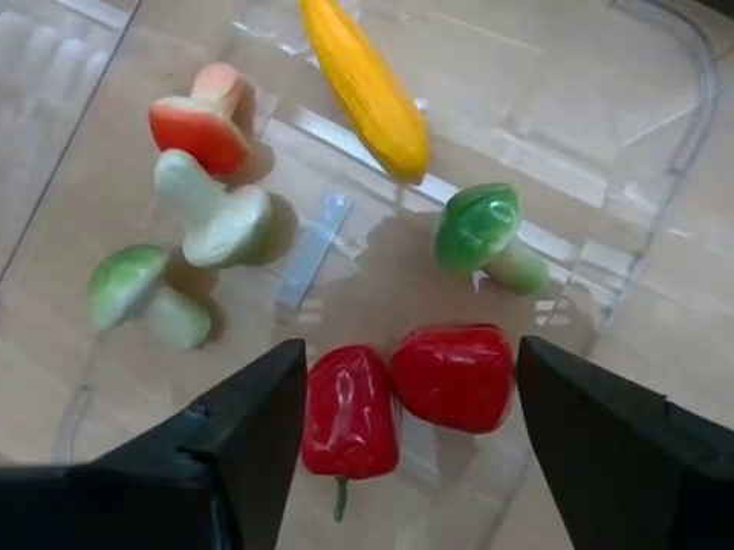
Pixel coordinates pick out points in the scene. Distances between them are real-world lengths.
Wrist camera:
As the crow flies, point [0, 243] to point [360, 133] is 13.3cm.
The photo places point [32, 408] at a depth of 17.3cm.
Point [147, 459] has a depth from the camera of 5.8cm.
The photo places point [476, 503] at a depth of 15.8cm.
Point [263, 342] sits 16.4cm from the camera.
